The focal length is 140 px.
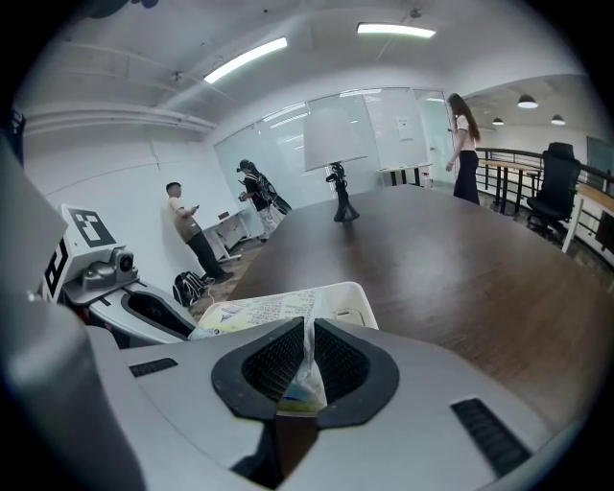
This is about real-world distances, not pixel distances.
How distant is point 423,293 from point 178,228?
226.4 centimetres

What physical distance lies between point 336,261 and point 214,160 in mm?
3491

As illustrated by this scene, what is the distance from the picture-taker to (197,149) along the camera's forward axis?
6.976ft

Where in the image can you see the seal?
[310,361]

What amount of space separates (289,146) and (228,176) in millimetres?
1407

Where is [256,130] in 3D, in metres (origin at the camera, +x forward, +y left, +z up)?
(2.218, 0.972, 2.177)

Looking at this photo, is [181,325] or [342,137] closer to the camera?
[181,325]

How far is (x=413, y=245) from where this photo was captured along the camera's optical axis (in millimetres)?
268

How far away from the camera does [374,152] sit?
2.300 m

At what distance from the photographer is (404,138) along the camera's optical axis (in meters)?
2.085

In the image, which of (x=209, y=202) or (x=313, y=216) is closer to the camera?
(x=313, y=216)

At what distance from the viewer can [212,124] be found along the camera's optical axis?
2.006m

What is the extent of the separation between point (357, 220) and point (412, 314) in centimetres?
37.1

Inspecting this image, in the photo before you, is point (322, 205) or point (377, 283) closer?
point (377, 283)

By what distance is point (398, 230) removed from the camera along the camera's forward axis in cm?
33.8

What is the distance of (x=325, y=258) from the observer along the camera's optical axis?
0.330m

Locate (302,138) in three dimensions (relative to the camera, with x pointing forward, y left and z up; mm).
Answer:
(2274, 101, 1958)

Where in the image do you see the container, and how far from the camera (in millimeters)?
(350,297), 156 millimeters

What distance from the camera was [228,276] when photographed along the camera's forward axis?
202.5 centimetres
